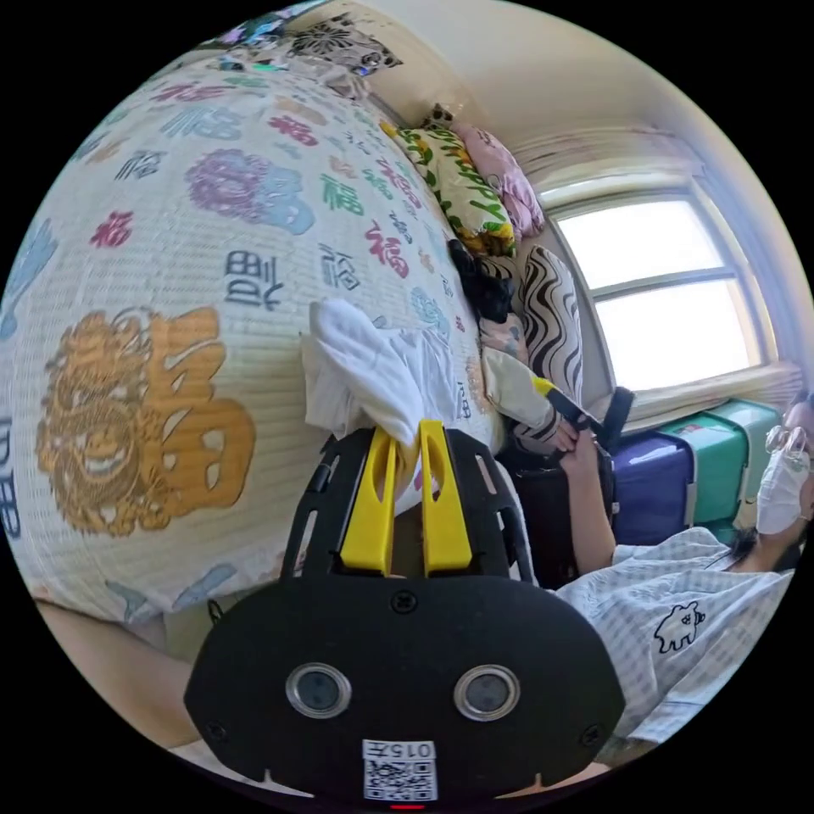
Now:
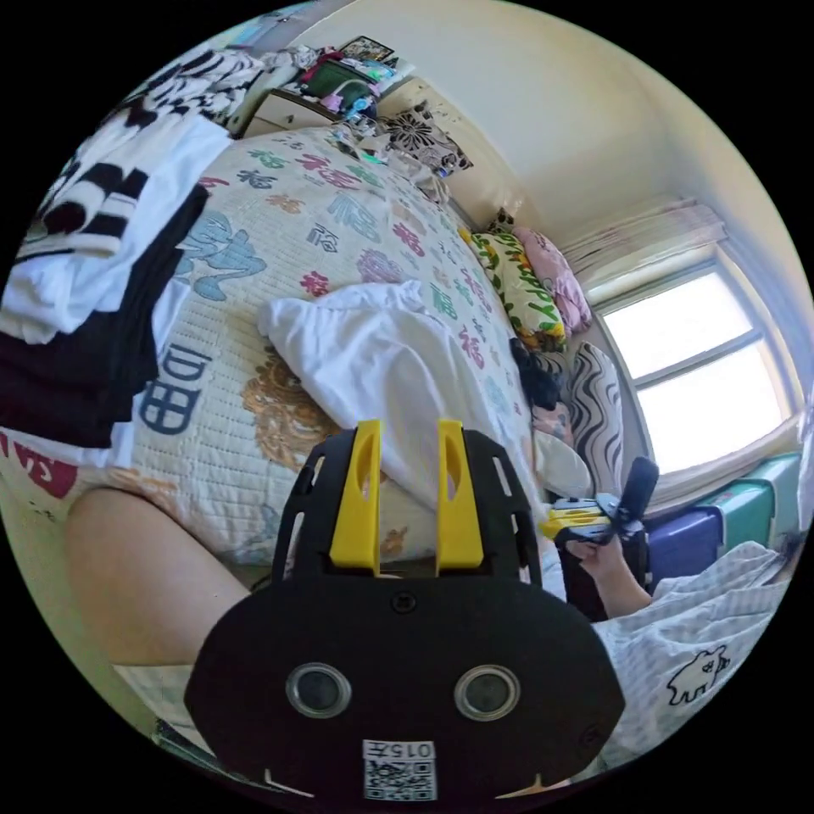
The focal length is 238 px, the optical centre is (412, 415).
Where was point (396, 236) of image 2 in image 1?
[271, 129]
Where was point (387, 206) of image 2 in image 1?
[266, 102]
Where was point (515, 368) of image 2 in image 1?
[456, 274]
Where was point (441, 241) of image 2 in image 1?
[349, 131]
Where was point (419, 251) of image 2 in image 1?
[308, 140]
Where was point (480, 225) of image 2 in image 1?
[410, 122]
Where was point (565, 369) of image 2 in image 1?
[516, 275]
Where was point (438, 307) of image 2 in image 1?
[331, 201]
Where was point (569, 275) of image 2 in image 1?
[519, 173]
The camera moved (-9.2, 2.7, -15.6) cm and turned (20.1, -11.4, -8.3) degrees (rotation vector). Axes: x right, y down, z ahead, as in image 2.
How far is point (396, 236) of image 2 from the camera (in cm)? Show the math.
Same point in image 1: (271, 129)
Lens distortion: too large to triangulate
Estimated depth: about 57.3 cm
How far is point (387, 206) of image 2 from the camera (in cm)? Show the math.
Same point in image 1: (266, 102)
Lens distortion: too large to triangulate
Estimated depth: about 61.9 cm
